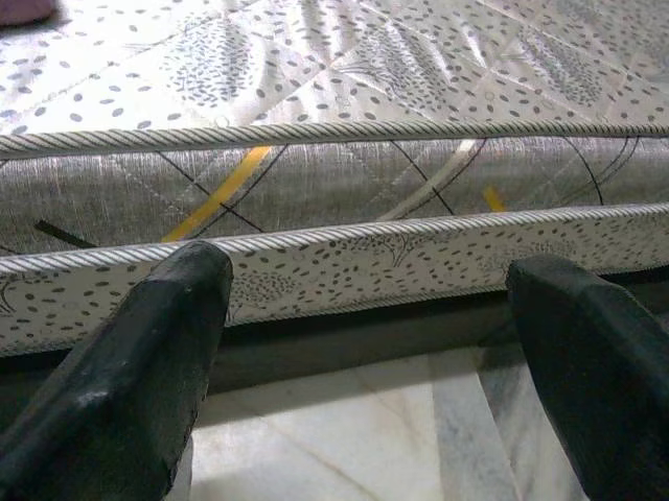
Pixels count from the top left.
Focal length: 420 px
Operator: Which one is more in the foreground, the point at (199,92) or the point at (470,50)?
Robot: The point at (199,92).
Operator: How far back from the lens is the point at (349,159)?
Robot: 28.6 centimeters.
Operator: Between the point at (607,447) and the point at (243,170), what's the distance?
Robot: 23.6 centimeters.
